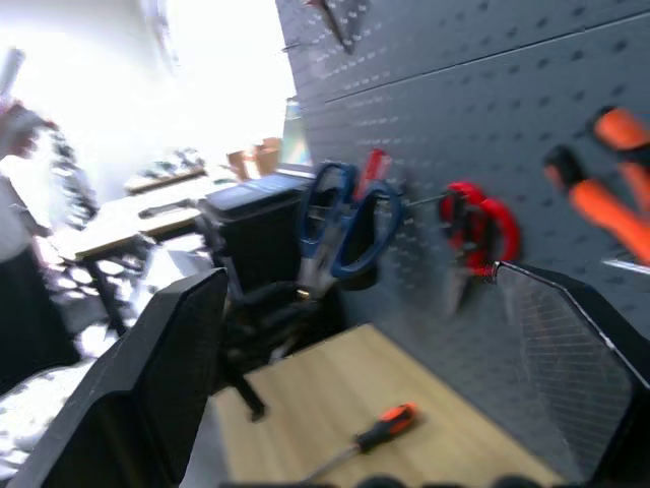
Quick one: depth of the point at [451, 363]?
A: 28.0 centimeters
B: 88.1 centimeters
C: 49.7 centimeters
C

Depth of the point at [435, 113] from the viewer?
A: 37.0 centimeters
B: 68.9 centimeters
A

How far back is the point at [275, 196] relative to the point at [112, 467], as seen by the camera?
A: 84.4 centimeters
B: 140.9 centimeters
A

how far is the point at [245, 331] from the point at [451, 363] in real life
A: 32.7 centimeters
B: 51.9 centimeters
A

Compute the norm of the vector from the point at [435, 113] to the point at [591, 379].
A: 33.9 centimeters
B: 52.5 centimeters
A

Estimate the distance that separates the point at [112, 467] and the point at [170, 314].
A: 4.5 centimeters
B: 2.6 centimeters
B

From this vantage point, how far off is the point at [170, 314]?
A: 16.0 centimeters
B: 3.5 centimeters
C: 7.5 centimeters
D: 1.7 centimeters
C

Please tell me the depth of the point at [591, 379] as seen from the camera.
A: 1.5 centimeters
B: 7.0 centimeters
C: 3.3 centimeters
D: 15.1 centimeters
B

